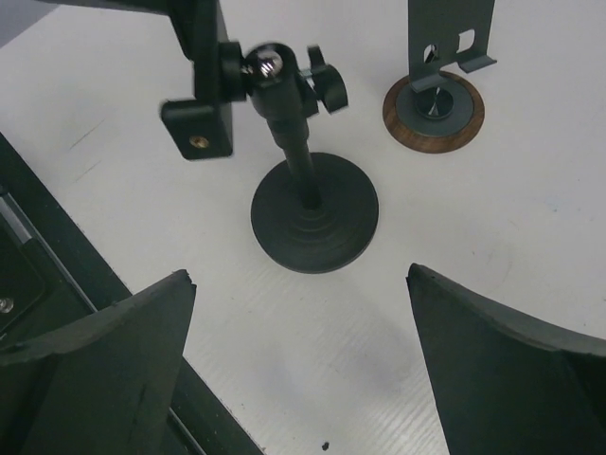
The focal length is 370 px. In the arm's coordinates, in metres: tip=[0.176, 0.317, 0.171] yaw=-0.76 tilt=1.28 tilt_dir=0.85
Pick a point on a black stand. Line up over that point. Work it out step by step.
Black stand: at (314, 216)
Where the gripper would land: (328, 329)
Offset right in the picture ~ -0.008 m
Offset up in the picture ~ 0.092 m
Picture right, in the arm's axes = (cos(yaw), sin(yaw)) = (cos(-0.76), sin(-0.76)) = (0.725, -0.689)
Picture up, in the arm's axes = (-sin(yaw), cos(yaw)) = (0.689, 0.725)
Move = offset right * picture right + offset up * picture up = -0.008 * (0.725, -0.689) + 0.092 * (0.689, 0.725) = (0.058, 0.072) m
New position = tip + move = (0.176, 0.317) + (0.058, 0.072) = (0.234, 0.389) m
Length of the move = sqrt(0.058**2 + 0.072**2) = 0.092 m
Lined up before the move (within 0.02 m)? 0.092 >= 0.02, so no
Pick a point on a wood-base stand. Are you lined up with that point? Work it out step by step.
Wood-base stand: at (433, 108)
Where the gripper would land: (328, 329)
Offset right in the picture ~ 0.103 m
Offset up in the picture ~ 0.193 m
Picture right, in the arm's axes = (cos(yaw), sin(yaw)) = (cos(-0.76), sin(-0.76)) = (0.725, -0.689)
Picture up, in the arm's axes = (-sin(yaw), cos(yaw)) = (0.689, 0.725)
Move = offset right * picture right + offset up * picture up = 0.103 * (0.725, -0.689) + 0.193 * (0.689, 0.725) = (0.208, 0.069) m
New position = tip + move = (0.176, 0.317) + (0.208, 0.069) = (0.384, 0.386) m
Length of the move = sqrt(0.208**2 + 0.069**2) = 0.219 m
Lined up (within 0.02 m)? 0.219 >= 0.02, so no
